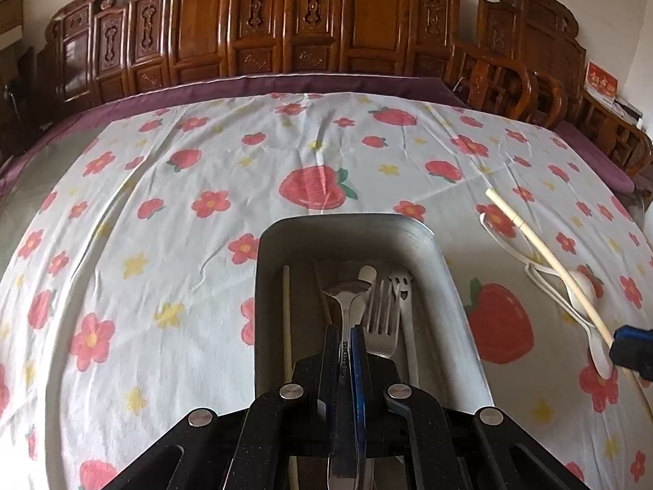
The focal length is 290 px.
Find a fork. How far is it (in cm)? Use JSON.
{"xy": [381, 318], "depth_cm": 21.6}
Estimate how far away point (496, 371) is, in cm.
19.4
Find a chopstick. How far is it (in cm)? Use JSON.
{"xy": [492, 193], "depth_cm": 33.6}
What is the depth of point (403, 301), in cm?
22.5
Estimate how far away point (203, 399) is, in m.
0.166
